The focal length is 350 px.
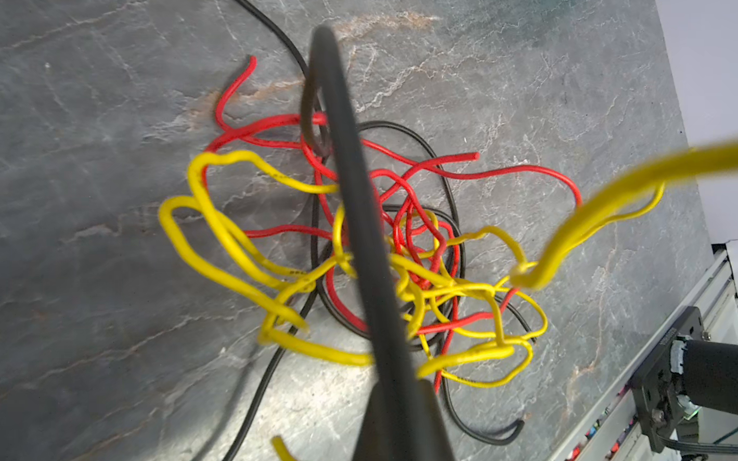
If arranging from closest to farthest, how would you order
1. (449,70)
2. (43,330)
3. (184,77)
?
(43,330)
(184,77)
(449,70)

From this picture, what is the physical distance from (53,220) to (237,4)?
112 millimetres

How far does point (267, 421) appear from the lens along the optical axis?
15.8 cm

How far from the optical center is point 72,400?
128 mm

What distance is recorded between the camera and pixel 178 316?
0.474 ft

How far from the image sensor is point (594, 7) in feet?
1.202

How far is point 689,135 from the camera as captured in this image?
509 millimetres

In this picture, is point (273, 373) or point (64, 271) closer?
point (64, 271)

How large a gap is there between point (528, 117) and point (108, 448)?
30.8 cm

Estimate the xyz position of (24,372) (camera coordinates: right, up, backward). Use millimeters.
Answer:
(-108, -41, -123)

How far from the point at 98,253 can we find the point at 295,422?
3.96 inches

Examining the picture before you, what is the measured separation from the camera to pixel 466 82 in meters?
0.242

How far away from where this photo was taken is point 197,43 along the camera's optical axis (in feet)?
0.506

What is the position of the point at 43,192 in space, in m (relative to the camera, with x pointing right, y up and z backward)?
(-0.109, 0.013, -0.127)

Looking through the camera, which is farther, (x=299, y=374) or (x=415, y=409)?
(x=299, y=374)

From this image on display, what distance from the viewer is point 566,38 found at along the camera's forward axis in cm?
32.5

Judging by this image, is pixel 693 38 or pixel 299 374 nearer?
pixel 299 374

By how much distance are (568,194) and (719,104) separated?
1.393 ft

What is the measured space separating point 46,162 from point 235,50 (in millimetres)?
82

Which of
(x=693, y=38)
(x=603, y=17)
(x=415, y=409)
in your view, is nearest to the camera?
(x=415, y=409)

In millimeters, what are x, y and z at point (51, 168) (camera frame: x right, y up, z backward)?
(-108, 20, -128)

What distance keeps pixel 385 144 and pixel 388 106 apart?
22 millimetres

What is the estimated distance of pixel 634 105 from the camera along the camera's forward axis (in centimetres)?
39.9
